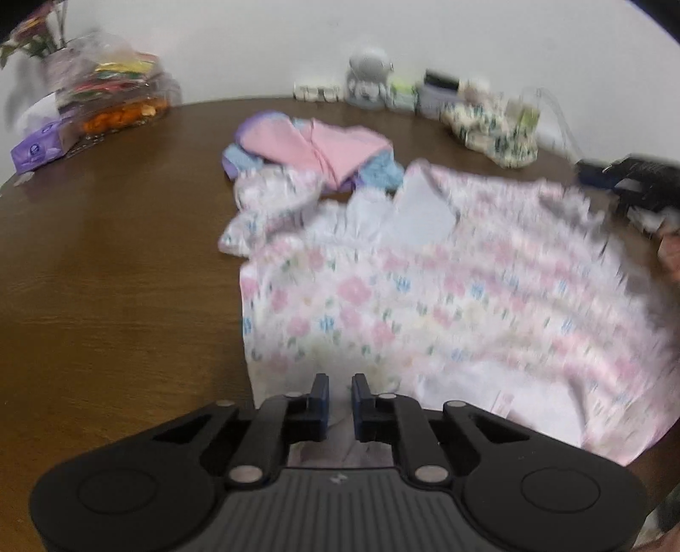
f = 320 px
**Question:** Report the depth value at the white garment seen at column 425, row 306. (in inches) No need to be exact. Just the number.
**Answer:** 9

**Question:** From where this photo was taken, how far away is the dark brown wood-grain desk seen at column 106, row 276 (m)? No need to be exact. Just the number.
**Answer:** 0.21

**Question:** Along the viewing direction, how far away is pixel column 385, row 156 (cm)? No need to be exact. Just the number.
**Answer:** 32

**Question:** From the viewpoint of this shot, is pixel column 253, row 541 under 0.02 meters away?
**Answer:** No

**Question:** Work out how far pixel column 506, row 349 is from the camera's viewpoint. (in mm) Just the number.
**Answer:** 201

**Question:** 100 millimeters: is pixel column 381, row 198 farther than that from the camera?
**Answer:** Yes

